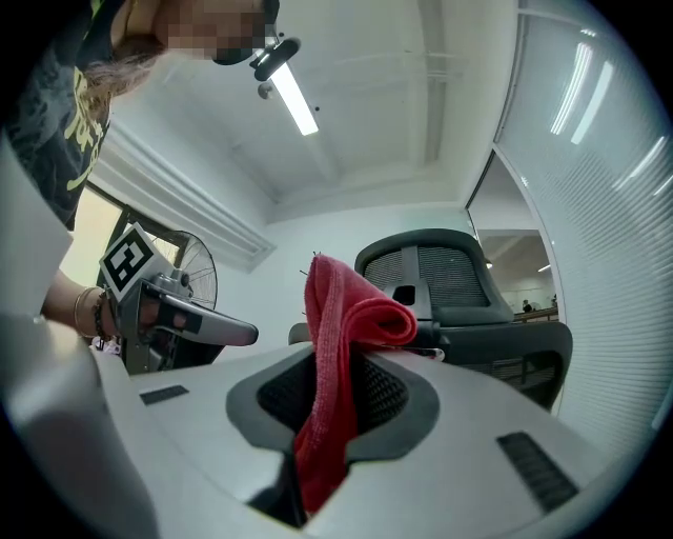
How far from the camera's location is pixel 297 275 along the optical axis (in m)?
2.158

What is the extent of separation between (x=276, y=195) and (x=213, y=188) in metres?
1.302

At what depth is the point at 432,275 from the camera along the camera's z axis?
26.1 cm

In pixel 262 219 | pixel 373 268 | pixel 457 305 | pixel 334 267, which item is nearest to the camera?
pixel 334 267

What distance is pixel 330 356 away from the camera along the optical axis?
0.075 metres

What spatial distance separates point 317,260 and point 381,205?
2.302 m

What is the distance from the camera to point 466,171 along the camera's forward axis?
1419mm

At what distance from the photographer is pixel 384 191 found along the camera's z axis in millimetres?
2242

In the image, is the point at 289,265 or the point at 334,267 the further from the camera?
the point at 289,265

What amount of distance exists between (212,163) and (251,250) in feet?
4.910

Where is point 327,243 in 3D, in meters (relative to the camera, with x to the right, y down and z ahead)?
(-0.130, -0.309, 2.174)

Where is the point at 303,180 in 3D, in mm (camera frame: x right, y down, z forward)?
(-630, -1606, 2740)

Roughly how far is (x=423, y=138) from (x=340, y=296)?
110.46 inches

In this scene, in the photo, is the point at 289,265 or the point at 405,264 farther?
the point at 289,265

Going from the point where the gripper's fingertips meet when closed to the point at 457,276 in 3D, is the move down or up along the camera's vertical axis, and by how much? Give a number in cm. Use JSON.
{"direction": "up", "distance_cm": 3.4}

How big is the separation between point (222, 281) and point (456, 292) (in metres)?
2.718

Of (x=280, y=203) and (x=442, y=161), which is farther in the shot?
(x=280, y=203)

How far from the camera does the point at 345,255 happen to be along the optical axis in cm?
201.6

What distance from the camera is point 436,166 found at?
6.954 ft

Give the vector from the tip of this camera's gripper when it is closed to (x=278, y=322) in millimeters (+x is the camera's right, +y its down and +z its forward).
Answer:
(-778, 704, 1878)

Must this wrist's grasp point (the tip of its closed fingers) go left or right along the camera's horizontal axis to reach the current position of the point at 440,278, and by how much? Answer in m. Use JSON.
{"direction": "right", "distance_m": 0.193}

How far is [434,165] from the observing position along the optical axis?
7.030ft

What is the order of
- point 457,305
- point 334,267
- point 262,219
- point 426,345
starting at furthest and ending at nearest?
point 262,219 > point 457,305 > point 426,345 > point 334,267

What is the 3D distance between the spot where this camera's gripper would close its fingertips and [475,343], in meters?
0.166

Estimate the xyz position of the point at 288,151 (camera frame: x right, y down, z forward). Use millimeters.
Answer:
(-769, -1832, 2150)

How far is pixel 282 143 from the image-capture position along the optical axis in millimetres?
2019

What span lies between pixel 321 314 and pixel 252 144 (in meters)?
2.993
